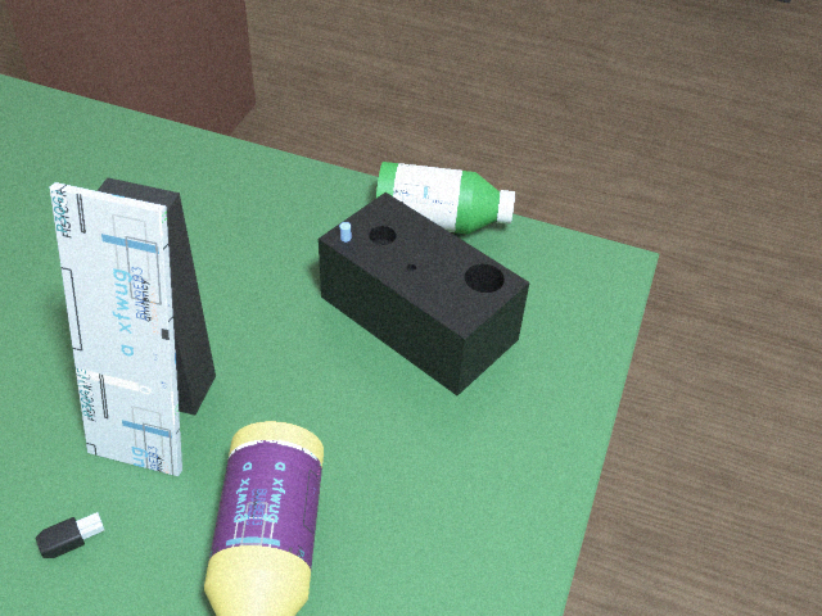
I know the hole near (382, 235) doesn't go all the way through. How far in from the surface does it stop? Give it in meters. 0.015
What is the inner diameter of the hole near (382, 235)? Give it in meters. 0.022
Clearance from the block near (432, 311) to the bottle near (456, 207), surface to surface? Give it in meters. 0.017
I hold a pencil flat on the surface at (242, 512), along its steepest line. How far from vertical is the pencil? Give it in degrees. 68
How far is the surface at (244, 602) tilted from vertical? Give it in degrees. 56
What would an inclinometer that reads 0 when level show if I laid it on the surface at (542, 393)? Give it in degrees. 0
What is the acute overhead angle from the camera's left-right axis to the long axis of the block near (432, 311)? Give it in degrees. 42
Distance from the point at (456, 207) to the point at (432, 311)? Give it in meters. 0.154
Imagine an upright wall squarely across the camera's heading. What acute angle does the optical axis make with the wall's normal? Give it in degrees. 48
